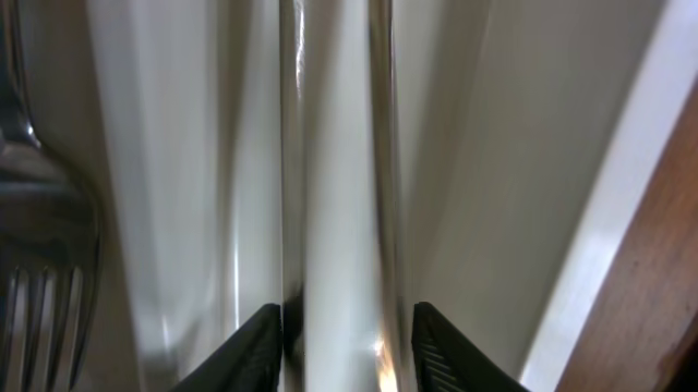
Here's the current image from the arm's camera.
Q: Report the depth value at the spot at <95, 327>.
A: Somewhere near 11.3 cm.
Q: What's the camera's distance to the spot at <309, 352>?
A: It's roughly 14.2 cm from the lens.
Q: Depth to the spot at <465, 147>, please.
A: Somewhere near 11.8 cm.
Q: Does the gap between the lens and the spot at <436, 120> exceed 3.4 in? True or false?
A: True
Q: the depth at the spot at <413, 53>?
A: Its depth is about 10.6 cm.
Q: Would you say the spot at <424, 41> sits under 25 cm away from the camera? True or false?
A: True
